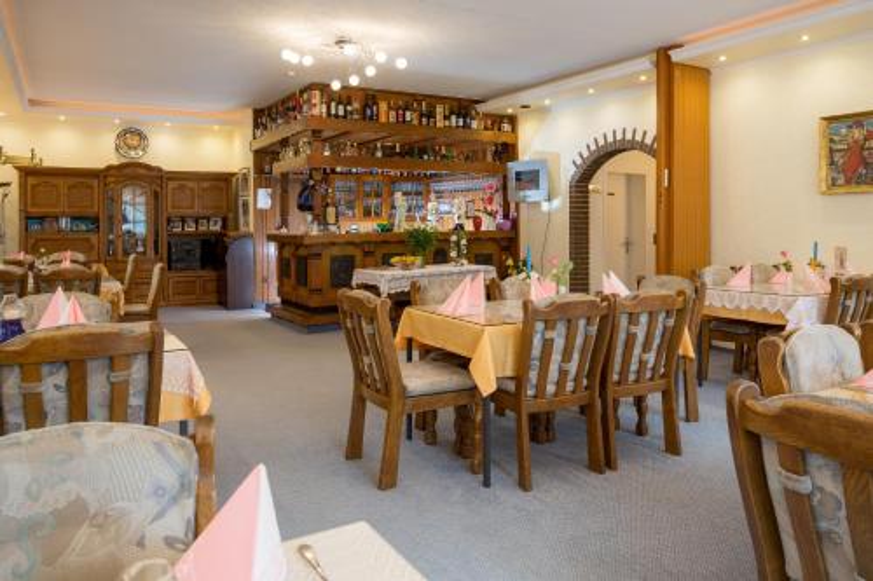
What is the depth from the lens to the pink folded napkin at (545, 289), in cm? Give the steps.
Edge pixels: (529, 289), (557, 289)
Actual span parallel to the image plane ≈ 18.4 cm
Apparent span = 557 − 529 = 28 px
Focal length ≈ 700 px
Depth = focal length × actual span / apparent span = 700 × 18.4 / 28 = 460.0 cm
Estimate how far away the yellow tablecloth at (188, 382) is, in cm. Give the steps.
Edge pixels: (168, 330), (163, 423)
Actual span parallel to the image plane ≈ 38.7 cm
Apparent span = √((168 − 163)² + (423 − 330)²) = 93 px
Depth = focal length × actual span / apparent span = 700 × 38.7 / 93 = 291.3 cm
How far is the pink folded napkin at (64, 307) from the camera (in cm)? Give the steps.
Edge pixels: (38, 321), (86, 321)
Actual span parallel to the image plane ≈ 21.9 cm
Apparent span = 86 − 38 = 48 px
Depth = focal length × actual span / apparent span = 700 × 21.9 / 48 = 319.4 cm
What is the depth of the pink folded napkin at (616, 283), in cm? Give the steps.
Edge pixels: (601, 289), (629, 290)
Actual span parallel to the image plane ≈ 18.3 cm
Apparent span = √((629 − 601)² + (290 − 289)²) = 28 px
Depth = focal length × actual span / apparent span = 700 × 18.3 / 28 = 457.5 cm
